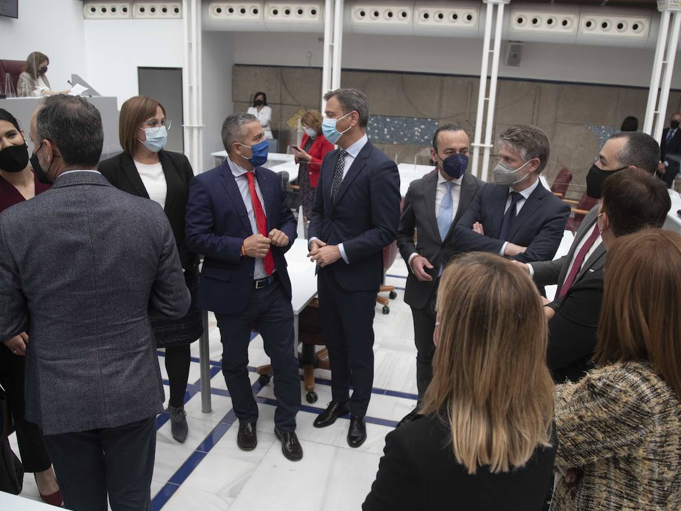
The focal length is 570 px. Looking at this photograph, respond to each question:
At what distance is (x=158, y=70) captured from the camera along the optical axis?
37.1 ft

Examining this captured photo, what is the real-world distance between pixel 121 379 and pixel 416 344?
5.91ft

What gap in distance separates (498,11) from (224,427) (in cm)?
758

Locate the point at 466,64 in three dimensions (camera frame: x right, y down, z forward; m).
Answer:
(2.39, -3.59, 10.83)

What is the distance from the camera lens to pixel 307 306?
379 cm

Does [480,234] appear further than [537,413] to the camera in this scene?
Yes

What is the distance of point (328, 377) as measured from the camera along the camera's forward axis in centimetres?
413

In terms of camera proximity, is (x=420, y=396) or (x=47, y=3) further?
(x=47, y=3)

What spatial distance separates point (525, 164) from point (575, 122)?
8643 millimetres

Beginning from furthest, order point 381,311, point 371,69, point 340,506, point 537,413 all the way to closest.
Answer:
point 371,69 > point 381,311 > point 340,506 > point 537,413

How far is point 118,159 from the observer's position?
289cm

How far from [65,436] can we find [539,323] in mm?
1583

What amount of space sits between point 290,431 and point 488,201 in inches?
64.9

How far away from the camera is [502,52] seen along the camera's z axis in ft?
34.4

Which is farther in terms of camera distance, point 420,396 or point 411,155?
point 411,155

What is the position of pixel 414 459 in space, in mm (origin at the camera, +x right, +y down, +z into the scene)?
(148, 406, 1131)

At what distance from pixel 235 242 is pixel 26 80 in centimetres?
631

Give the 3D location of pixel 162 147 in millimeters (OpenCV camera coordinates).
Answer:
(-903, -546, 2974)

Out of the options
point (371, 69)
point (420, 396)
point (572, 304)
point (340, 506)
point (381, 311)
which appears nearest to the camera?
point (572, 304)

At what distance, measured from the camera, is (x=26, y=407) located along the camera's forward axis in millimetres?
1925

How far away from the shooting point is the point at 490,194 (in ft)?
9.96

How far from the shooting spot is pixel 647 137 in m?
2.72

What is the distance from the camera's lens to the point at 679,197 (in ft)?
25.1
